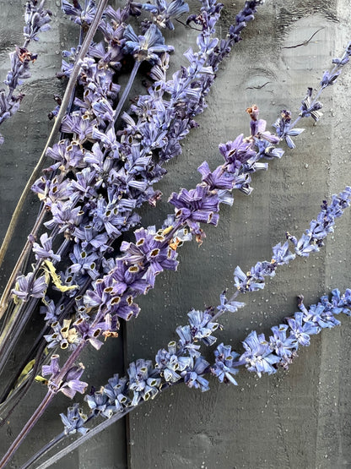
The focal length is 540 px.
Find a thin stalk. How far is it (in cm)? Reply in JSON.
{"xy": [126, 90], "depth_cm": 23.6}
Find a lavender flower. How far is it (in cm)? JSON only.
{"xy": [145, 44], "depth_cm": 23.1}
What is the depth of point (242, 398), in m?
0.27
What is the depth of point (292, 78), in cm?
25.9
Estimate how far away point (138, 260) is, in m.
0.18
